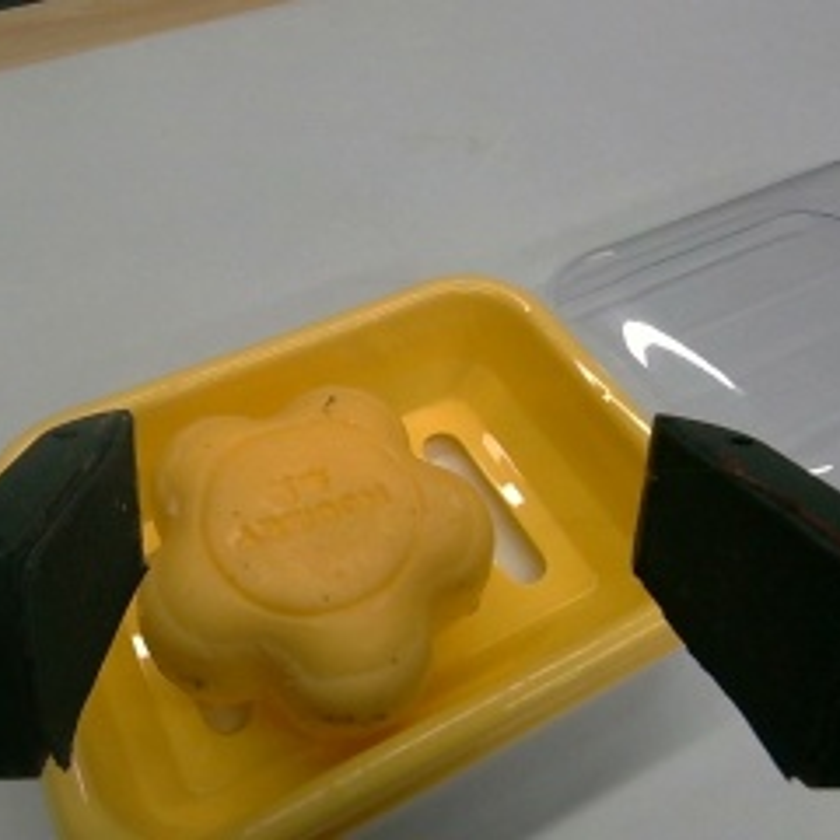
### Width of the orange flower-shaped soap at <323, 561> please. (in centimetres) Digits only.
5.7

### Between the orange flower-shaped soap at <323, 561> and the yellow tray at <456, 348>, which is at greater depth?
yellow tray

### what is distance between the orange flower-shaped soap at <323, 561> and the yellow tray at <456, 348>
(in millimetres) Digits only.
79

